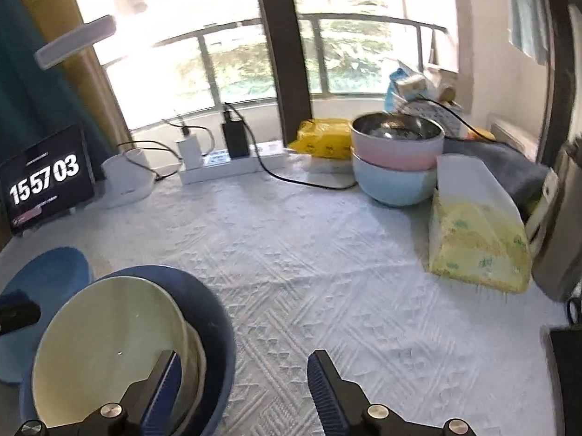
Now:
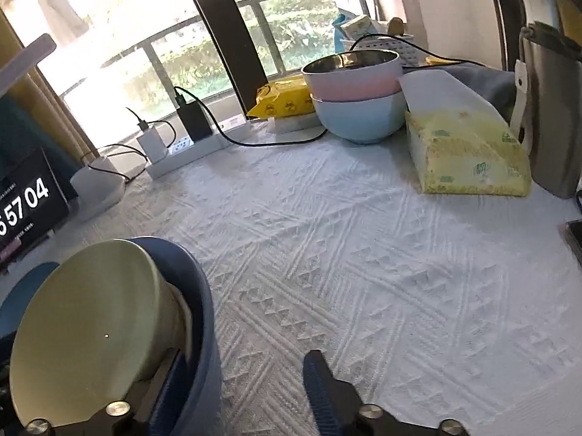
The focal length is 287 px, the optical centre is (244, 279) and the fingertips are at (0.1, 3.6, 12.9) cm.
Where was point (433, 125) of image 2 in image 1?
[455, 215]
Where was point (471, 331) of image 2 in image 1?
[434, 407]
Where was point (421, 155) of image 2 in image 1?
[437, 240]
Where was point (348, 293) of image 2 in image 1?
[341, 351]
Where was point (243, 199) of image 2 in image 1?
[268, 234]
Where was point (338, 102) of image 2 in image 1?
[376, 166]
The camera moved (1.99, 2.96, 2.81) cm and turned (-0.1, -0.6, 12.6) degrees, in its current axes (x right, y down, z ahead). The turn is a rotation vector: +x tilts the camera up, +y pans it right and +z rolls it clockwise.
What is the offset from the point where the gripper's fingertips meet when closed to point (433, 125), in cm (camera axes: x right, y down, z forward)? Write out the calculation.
Match in image 1: (455, 215)
Lens distortion: too large to triangulate
Depth by eye ≈ 18.2 cm
Right of the camera ≈ 16.5 cm
Down from the camera ≈ -13.4 cm
From the fingertips = (right, down, depth) - fingertips = (16.5, -13.4, 18.2) - (0.1, 3.6, 12.9) = (16.4, -17.0, 5.3) cm
Between the fingers? no
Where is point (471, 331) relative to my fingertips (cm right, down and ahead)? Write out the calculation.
Match in image 1: (434, 407)
Lens distortion: too large to triangulate
Depth by eye ≈ 13.4 cm
Right of the camera ≈ 14.1 cm
Down from the camera ≈ 3.2 cm
From the fingertips = (right, down, depth) - fingertips = (14.1, 3.2, 13.4) - (0.1, 3.6, 12.9) = (14.0, -0.4, 0.5) cm
Between the fingers? no
